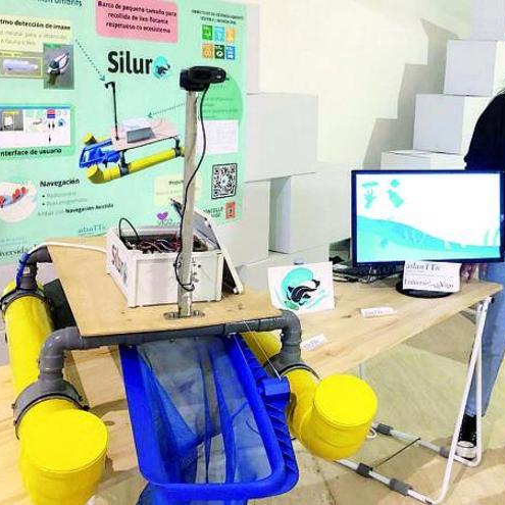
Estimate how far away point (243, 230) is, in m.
3.328
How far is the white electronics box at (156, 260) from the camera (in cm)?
133.0
